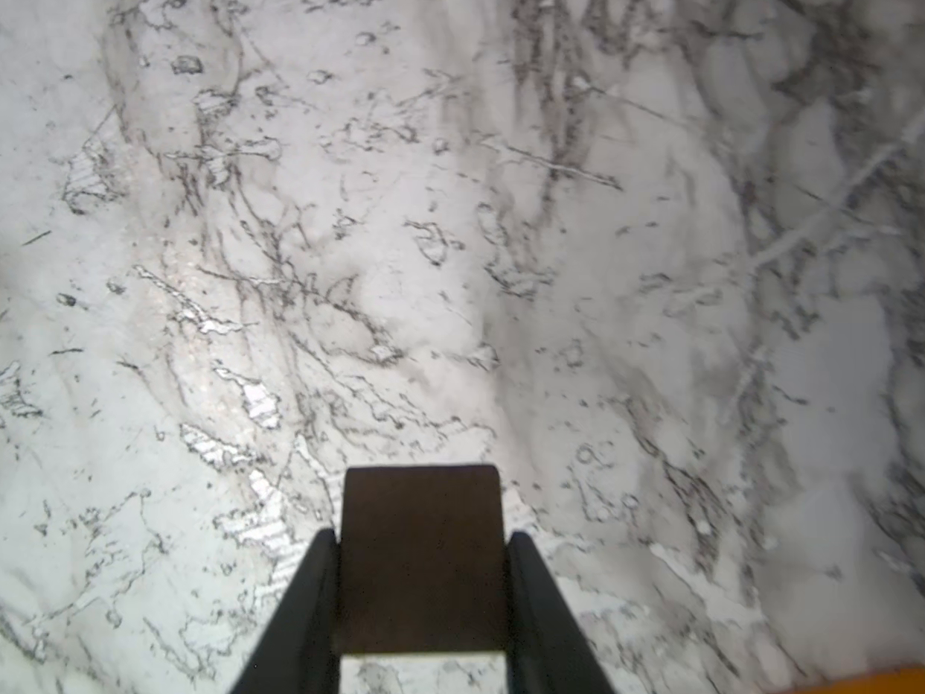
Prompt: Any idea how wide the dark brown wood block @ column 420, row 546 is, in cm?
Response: 2.9 cm, roughly.

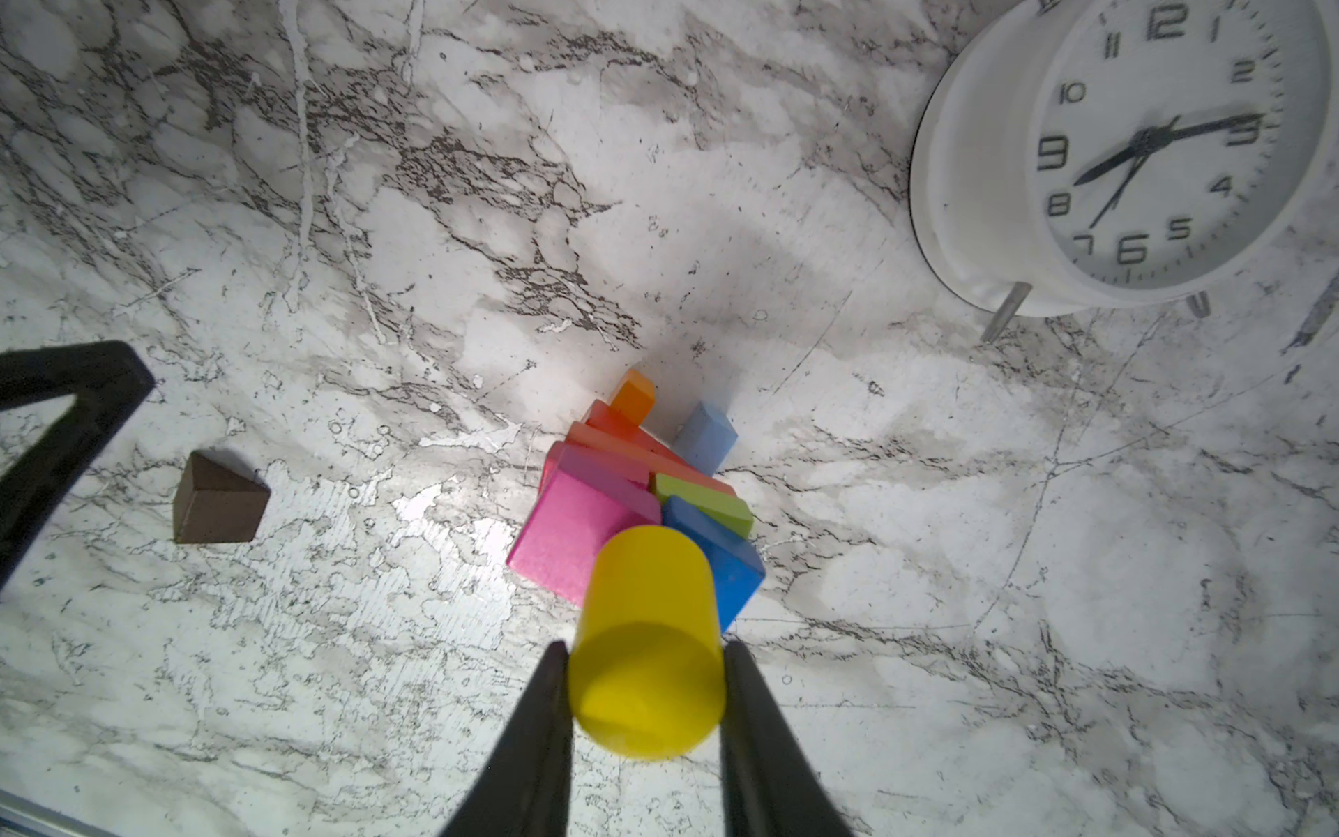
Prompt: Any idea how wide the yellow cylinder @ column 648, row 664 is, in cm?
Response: 2.7 cm, roughly.

